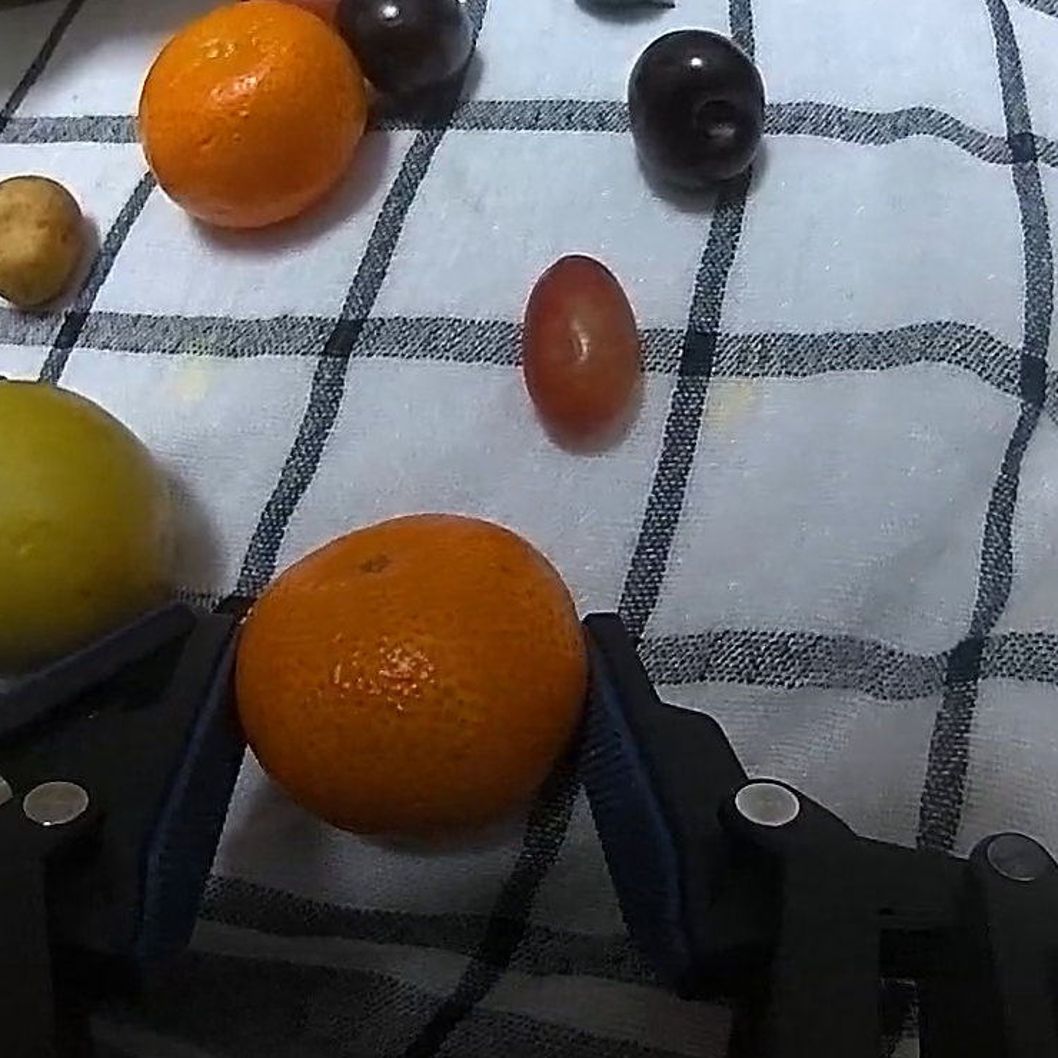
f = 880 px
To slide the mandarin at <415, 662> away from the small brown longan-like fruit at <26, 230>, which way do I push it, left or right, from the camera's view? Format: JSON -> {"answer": "right"}
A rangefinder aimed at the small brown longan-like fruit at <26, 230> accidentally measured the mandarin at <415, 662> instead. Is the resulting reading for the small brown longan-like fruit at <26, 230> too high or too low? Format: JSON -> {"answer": "too low"}
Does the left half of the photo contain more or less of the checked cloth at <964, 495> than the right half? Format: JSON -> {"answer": "less"}
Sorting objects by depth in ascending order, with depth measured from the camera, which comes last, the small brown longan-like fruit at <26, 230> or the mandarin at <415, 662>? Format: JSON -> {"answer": "the small brown longan-like fruit"}
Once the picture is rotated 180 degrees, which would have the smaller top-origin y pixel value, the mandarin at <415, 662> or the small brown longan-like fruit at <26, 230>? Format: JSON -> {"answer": "the mandarin"}
